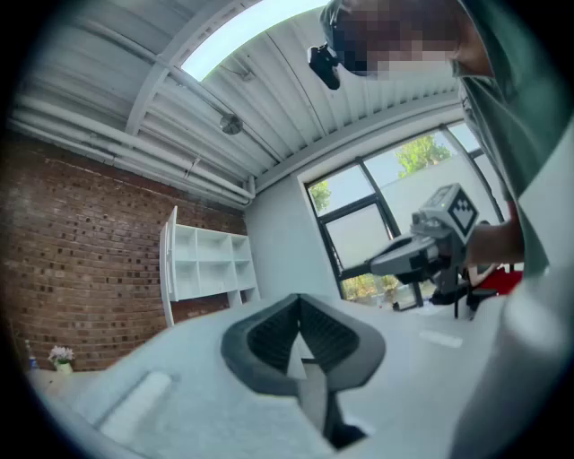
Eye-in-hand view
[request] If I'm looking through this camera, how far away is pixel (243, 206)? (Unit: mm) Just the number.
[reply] 2139
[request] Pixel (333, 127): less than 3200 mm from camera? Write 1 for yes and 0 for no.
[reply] 1
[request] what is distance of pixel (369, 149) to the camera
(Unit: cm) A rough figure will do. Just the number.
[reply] 165
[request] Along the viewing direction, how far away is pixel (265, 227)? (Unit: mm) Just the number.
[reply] 2031
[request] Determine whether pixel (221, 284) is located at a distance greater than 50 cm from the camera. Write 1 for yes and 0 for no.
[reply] 1
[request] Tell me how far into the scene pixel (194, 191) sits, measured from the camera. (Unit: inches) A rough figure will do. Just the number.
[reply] 59
